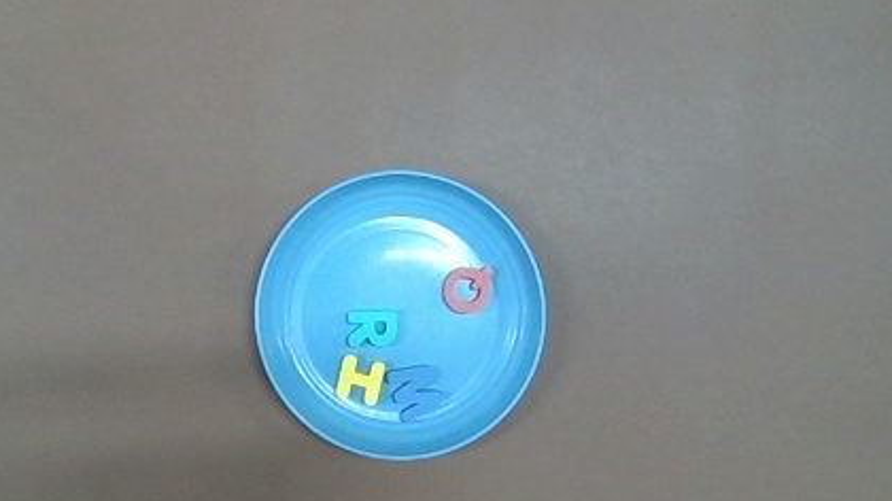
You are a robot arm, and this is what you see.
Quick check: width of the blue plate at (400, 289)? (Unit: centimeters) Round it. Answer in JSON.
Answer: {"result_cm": 20}
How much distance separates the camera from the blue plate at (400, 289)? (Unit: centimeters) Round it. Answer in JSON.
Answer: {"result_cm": 58}
